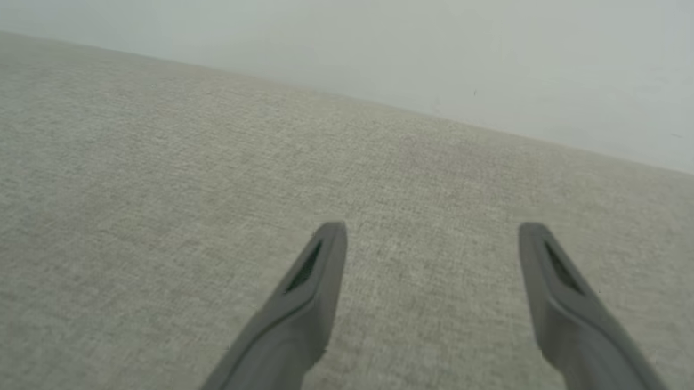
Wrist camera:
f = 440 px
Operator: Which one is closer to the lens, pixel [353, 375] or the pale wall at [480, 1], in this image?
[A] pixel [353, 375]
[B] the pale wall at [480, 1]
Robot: [A]
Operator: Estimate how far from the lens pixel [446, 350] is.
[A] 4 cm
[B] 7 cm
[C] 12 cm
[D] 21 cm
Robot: [C]
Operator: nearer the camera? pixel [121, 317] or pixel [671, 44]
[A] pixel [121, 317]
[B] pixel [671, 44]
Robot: [A]
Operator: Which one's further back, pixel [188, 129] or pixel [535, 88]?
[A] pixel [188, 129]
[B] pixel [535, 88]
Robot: [B]
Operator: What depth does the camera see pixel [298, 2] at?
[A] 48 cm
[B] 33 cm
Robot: [A]
